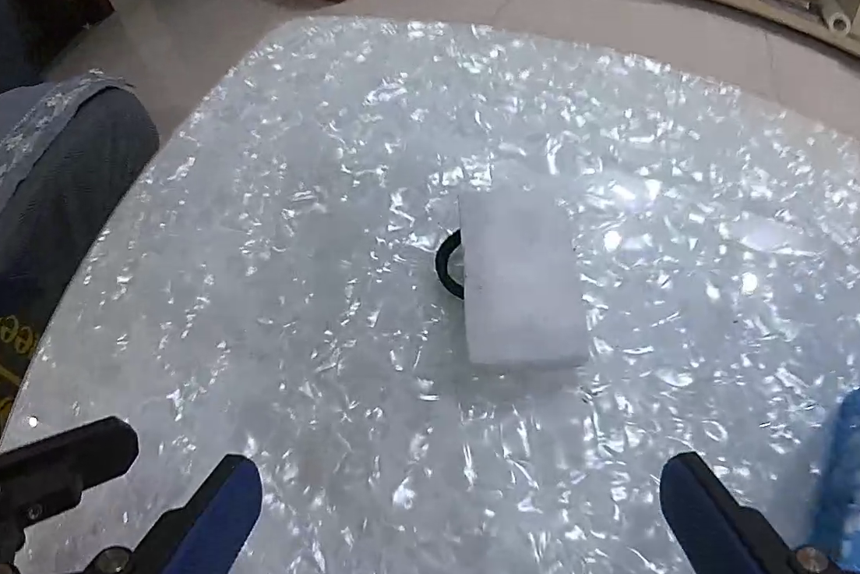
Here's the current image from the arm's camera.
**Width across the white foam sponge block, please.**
5.6 cm

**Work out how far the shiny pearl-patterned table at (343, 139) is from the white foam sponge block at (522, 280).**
18.1 cm

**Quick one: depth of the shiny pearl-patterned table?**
31.8 cm

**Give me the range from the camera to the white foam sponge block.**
22.9 cm

